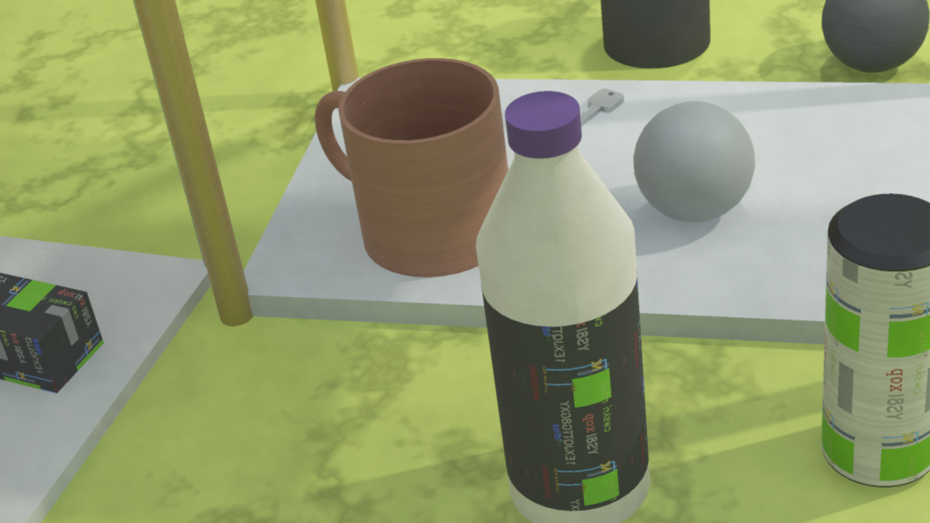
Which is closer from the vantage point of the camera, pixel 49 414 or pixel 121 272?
pixel 49 414

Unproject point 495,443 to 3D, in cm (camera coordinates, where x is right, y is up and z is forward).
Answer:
(1.5, -9.0, 77.6)

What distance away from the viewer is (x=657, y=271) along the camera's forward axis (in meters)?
0.846

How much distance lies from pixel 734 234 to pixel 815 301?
72mm

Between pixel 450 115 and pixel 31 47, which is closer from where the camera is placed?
pixel 450 115

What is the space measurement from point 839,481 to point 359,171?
29.9cm

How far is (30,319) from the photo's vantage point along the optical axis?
0.822 m

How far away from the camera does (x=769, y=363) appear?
799mm

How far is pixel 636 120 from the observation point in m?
0.968

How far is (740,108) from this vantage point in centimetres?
96.5

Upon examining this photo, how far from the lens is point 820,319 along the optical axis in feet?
2.621

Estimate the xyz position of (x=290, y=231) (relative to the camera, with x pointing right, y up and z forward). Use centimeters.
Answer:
(-10.2, 1.8, 91.6)

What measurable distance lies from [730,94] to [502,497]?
35.2 centimetres

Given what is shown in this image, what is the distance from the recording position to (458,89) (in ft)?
2.901

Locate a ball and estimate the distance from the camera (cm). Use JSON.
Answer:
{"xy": [694, 161], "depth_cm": 83.2}

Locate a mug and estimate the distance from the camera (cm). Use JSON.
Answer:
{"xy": [424, 179], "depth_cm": 82.5}

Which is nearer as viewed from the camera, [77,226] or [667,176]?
[667,176]

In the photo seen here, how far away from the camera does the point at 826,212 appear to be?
870mm

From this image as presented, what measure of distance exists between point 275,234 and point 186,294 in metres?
0.065
